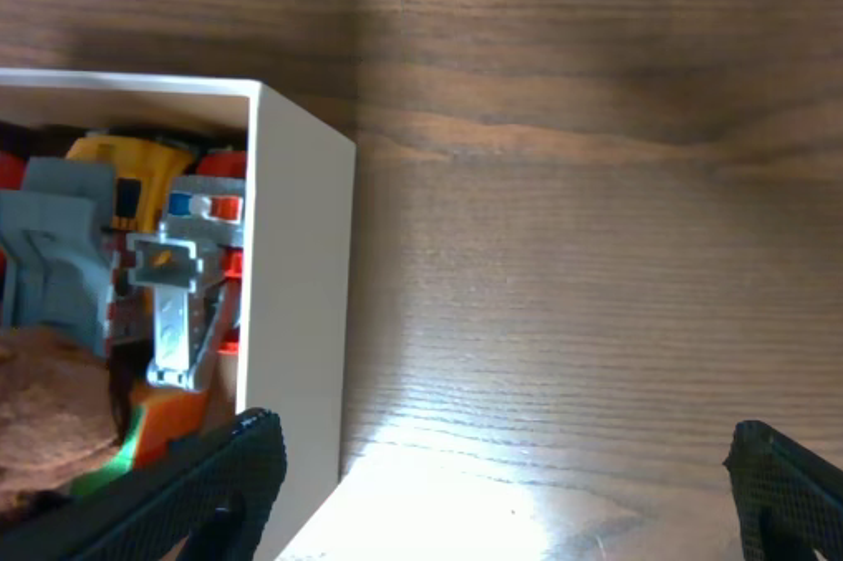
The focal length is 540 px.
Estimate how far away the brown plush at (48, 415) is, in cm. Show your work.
Actual size ≈ 6.0 cm
Opposite edges: (48, 330), (48, 489)
Size in pixels = 489 − 330 = 159 px
Distance from the camera = focal length × actual size / size in pixels = 540 × 6.0 / 159 = 20.4 cm
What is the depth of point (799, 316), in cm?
27.1
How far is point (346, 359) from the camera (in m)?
0.29
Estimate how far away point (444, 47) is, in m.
0.28
